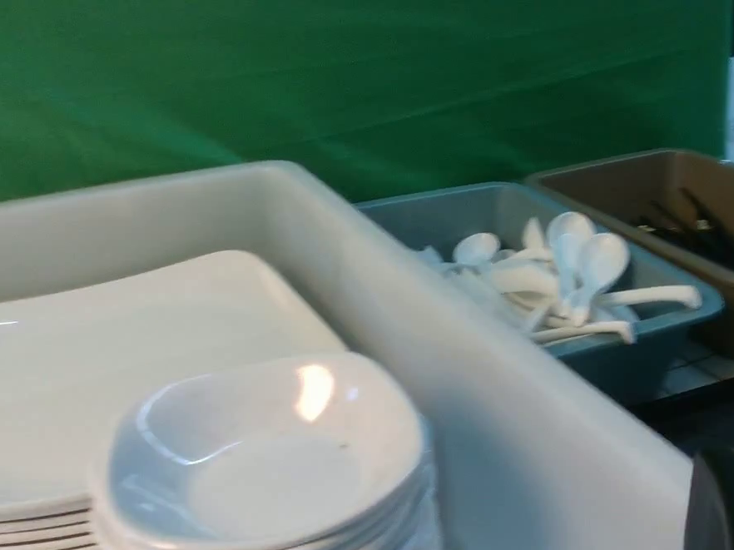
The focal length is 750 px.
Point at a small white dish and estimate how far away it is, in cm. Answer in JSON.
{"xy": [270, 448], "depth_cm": 33.4}
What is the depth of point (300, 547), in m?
0.254
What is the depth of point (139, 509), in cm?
28.2
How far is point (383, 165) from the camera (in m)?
0.671
